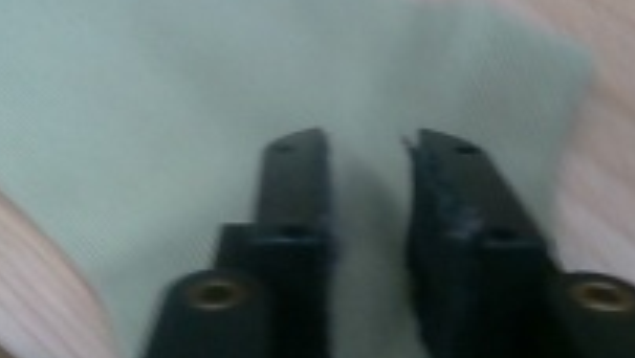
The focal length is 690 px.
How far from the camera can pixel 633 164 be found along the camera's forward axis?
0.402ft

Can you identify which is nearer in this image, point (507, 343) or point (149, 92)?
point (507, 343)

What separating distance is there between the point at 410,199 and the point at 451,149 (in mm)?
10

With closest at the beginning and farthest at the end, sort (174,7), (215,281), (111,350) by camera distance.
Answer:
(215,281) → (111,350) → (174,7)

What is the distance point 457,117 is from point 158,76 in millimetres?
56

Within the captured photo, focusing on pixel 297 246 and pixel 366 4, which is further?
pixel 366 4

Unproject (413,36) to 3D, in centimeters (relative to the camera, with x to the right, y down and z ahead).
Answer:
(1.8, -2.7, 13.0)

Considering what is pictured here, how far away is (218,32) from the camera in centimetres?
13.0

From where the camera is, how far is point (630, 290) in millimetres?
73

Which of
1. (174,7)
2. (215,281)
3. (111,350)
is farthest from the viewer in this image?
(174,7)

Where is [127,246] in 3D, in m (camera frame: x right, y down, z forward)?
(-0.033, 0.012, 0.117)

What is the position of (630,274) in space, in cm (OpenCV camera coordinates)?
(5.2, 1.6, 11.6)

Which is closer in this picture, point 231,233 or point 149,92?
point 231,233

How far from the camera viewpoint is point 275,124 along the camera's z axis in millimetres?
125

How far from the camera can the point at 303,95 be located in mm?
126

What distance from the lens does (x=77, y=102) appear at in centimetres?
12.6

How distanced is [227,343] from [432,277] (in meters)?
0.032

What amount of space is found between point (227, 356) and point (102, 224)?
0.208 ft

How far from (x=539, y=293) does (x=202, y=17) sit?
0.085 meters

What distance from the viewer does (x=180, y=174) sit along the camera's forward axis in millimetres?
121

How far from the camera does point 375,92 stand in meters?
0.120

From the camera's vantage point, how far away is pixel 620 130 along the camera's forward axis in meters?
0.125
